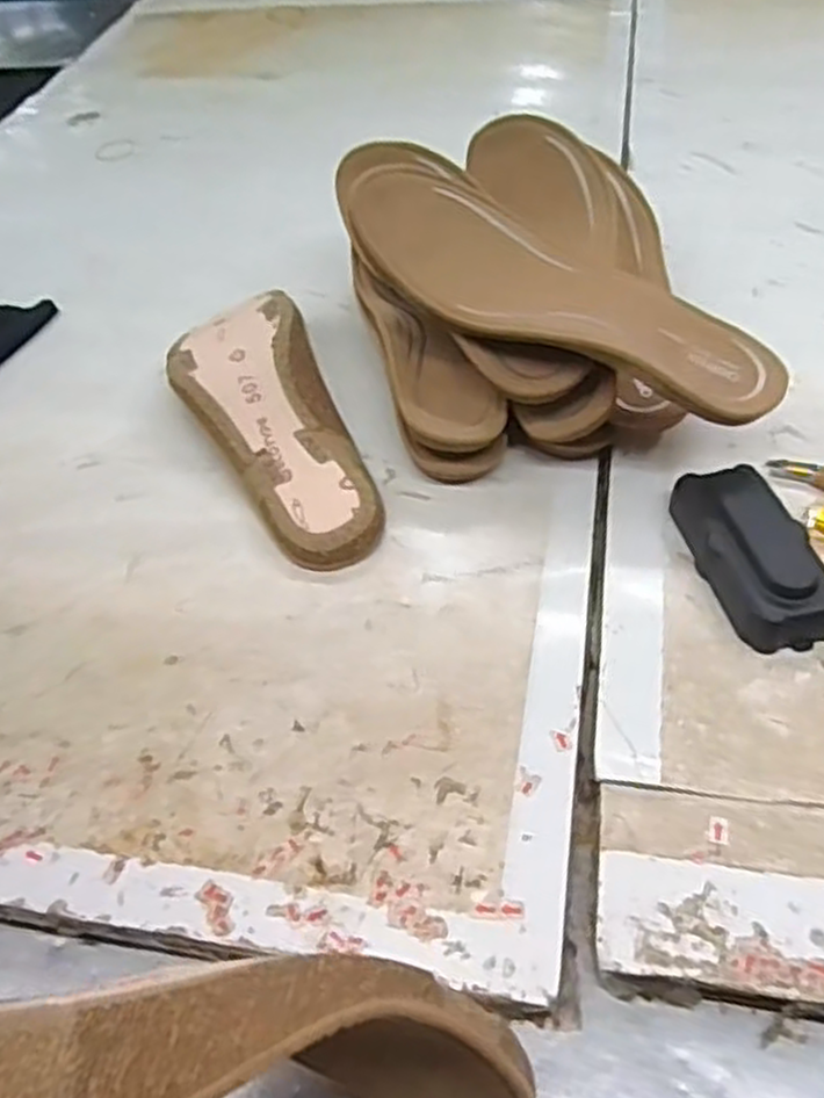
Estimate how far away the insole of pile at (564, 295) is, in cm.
48.1
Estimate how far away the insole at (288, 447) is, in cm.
51.6
